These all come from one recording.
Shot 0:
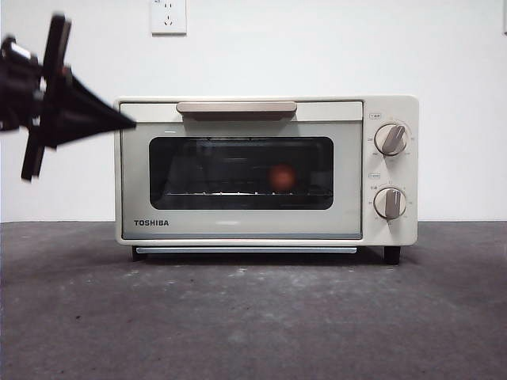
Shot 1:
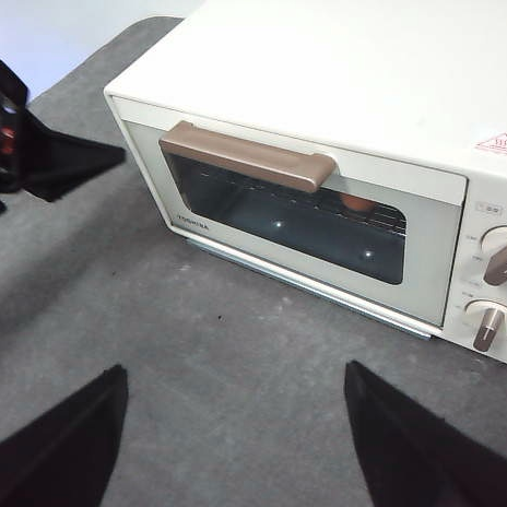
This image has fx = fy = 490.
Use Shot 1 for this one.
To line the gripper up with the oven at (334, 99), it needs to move 2.6 inches right.
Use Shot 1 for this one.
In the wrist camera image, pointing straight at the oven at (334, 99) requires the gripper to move up.
